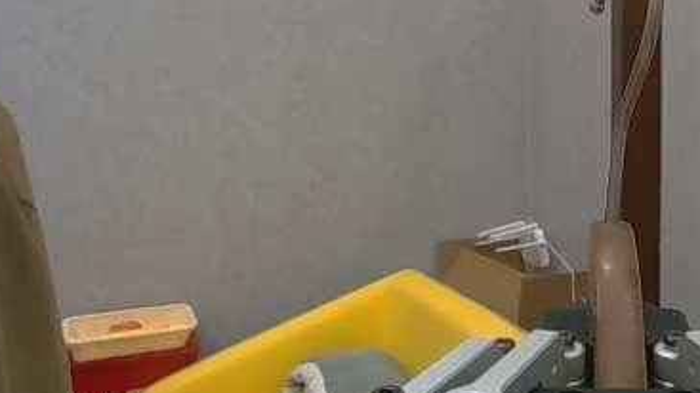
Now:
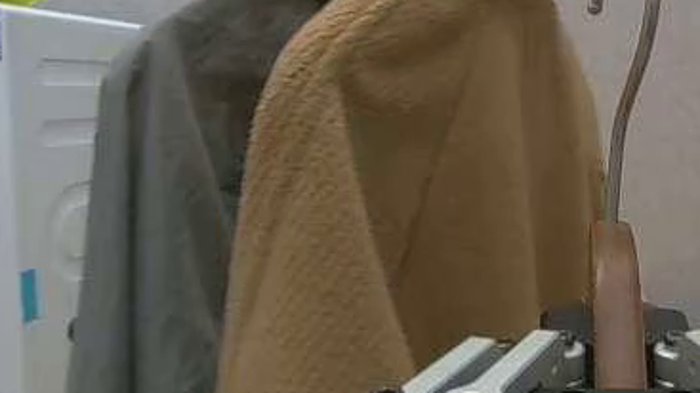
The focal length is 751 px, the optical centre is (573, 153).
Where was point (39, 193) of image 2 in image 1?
out of view
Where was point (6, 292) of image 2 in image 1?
out of view
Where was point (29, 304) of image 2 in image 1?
out of view
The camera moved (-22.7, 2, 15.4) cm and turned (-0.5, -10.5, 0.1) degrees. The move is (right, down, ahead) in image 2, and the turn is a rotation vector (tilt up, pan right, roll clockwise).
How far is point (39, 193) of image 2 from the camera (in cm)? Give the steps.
Match in image 1: out of view, so can't triangulate
Depth ≈ 139.9 cm
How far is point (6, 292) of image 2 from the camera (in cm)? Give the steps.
Match in image 1: out of view, so can't triangulate
Depth ≈ 134.6 cm
